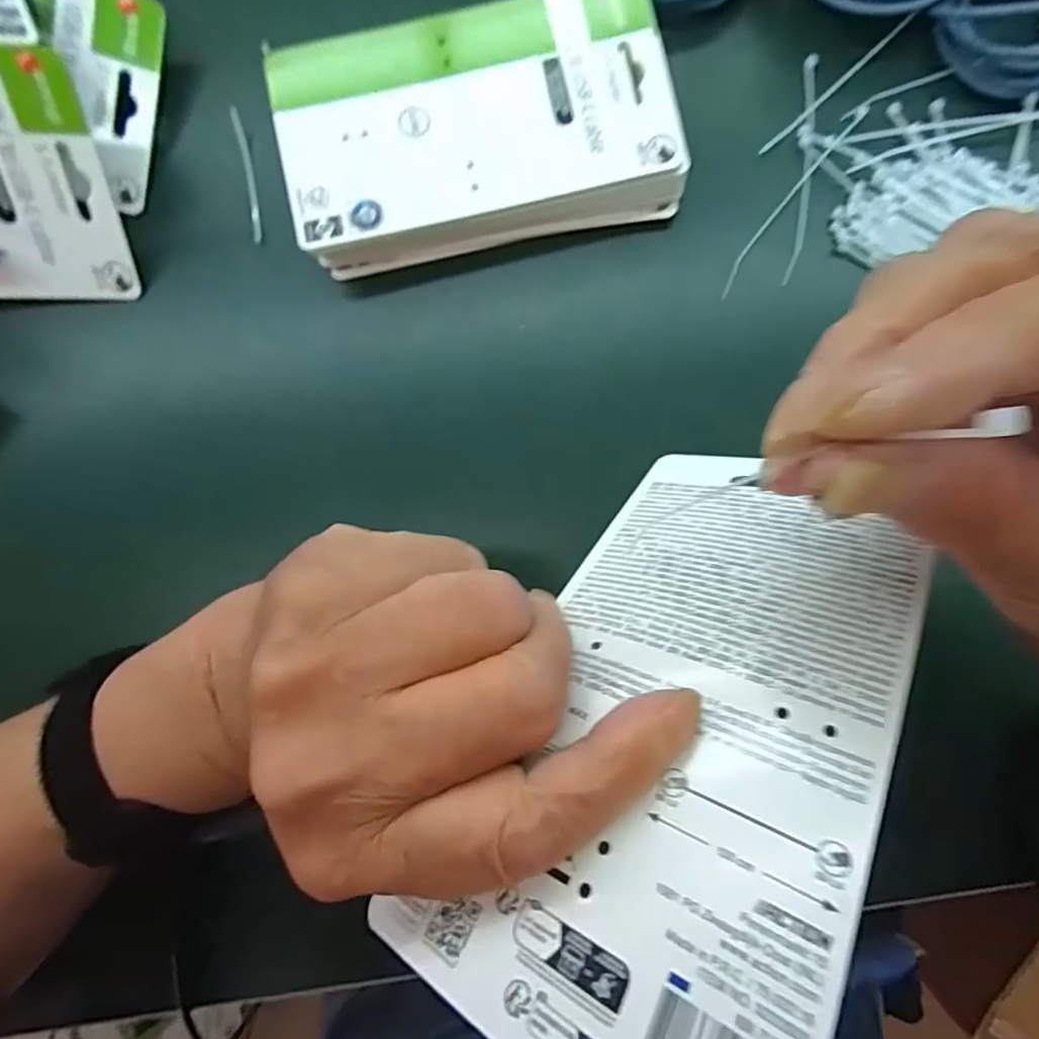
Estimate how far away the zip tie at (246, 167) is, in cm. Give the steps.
Edges: (235, 106), (260, 245)
Real size: about 7.2 cm
Size in the image = sqrt((260 - 235)^2 + (245 - 106)^2) = 141 px
Focal length: about 570 px
Distance from the camera = focal length * real size / size in the image = 570 * 7.2 / 141 = 29.1 cm
